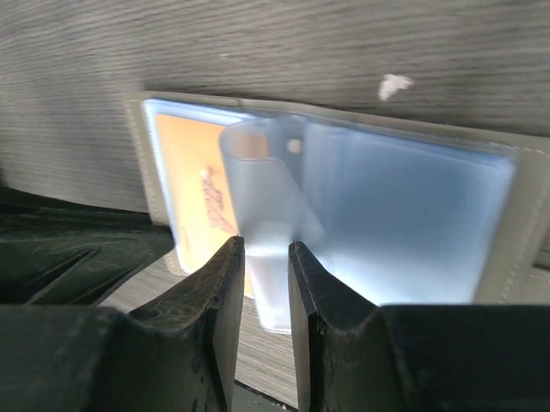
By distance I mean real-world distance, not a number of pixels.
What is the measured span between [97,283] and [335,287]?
13.6 cm

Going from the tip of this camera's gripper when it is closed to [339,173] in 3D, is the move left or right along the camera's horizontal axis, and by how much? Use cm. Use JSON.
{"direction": "right", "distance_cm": 2.6}

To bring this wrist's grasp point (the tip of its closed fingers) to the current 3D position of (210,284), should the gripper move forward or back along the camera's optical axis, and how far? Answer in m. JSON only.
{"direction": "back", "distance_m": 0.053}

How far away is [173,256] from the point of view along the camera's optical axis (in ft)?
0.706

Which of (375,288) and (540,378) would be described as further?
(375,288)

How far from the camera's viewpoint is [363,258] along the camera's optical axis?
139 millimetres

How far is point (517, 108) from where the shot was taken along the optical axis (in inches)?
3.84

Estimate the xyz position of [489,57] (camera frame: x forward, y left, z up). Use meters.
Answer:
(0.096, -0.056, 0.039)

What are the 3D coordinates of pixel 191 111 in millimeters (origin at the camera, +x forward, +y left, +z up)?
(147, 33, 38)

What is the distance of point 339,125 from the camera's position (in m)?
0.124

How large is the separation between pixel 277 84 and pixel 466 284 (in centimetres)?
9.3

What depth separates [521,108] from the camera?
0.097m

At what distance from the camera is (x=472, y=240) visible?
4.50 inches

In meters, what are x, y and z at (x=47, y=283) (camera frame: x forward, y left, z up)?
(0.167, 0.103, -0.035)

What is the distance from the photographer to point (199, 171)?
15.8 cm

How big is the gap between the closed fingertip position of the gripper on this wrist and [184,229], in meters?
0.052

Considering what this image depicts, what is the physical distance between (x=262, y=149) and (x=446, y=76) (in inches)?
2.49

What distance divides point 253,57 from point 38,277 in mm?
135

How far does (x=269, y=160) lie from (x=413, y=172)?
1.97 inches

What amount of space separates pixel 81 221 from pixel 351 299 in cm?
13.4

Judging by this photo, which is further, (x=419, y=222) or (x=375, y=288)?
(x=375, y=288)

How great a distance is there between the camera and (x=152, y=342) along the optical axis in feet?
0.145

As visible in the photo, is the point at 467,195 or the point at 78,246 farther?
the point at 78,246

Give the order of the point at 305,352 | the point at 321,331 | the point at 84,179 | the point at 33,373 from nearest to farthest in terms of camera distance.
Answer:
the point at 33,373 → the point at 321,331 → the point at 305,352 → the point at 84,179

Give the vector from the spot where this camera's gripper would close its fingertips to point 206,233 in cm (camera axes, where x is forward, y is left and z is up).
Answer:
(2.5, 2.8, 0.5)

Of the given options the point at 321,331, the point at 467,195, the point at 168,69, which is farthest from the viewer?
the point at 168,69

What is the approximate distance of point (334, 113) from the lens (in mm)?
124
